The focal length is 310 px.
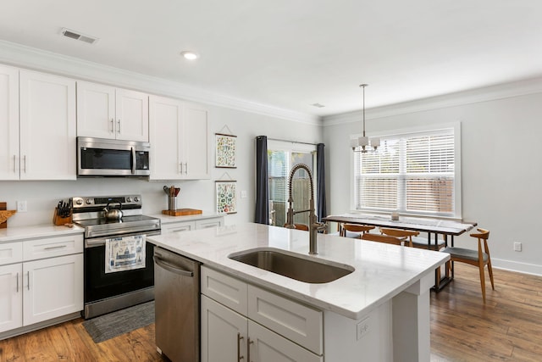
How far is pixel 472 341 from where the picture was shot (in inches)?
98.0

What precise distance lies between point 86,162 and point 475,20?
380 centimetres

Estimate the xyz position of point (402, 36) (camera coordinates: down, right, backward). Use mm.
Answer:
(-1329, 1215, -2826)

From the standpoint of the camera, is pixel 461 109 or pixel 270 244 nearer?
pixel 270 244

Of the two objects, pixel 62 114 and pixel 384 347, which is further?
pixel 62 114

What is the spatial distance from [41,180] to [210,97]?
2.45m

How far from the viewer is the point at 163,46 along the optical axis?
301 cm

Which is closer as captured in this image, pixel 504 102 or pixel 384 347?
pixel 384 347

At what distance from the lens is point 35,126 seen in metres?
2.86

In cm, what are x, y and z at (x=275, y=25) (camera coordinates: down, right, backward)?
(-132, 4, -260)

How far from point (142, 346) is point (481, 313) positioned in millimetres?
3125

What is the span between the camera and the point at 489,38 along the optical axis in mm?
2877

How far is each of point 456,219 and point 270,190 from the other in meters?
2.99

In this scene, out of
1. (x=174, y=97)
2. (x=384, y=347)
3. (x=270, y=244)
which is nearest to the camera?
(x=384, y=347)

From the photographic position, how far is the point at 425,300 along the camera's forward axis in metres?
1.63

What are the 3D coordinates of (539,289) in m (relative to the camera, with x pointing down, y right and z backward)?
(1.28, 3.16, -3.61)

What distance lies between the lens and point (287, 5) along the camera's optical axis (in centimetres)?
231

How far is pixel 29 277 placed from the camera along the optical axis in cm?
262

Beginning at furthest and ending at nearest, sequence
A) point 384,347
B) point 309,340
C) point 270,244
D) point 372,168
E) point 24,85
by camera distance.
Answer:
point 372,168 > point 24,85 > point 270,244 > point 384,347 > point 309,340

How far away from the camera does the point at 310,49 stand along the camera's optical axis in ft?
10.2

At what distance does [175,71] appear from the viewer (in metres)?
3.72

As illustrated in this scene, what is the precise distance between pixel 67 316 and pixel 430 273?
3.13 meters

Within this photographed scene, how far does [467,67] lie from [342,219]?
99.7 inches
